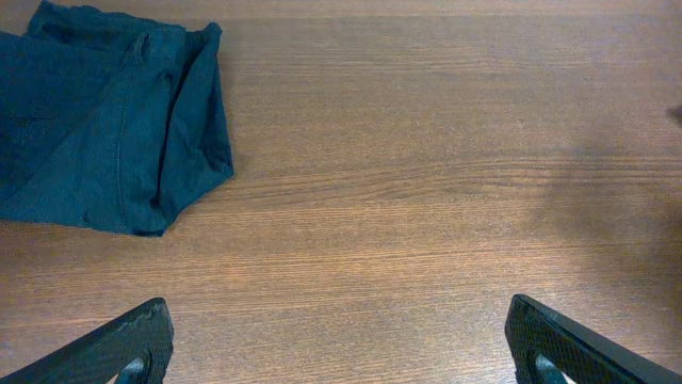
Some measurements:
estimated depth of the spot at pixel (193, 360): 11 inches
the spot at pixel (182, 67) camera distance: 15 inches
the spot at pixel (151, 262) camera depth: 13 inches
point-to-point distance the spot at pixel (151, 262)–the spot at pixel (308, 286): 6 inches
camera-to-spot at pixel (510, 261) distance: 13 inches
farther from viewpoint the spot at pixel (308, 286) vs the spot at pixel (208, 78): the spot at pixel (208, 78)
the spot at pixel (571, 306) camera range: 13 inches
